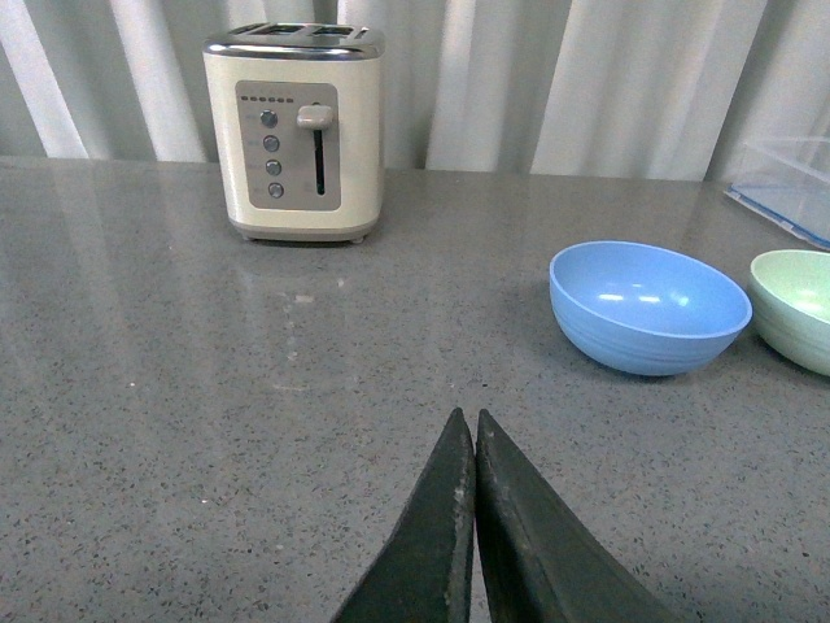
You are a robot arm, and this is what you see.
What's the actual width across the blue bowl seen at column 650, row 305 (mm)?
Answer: Roughly 115 mm
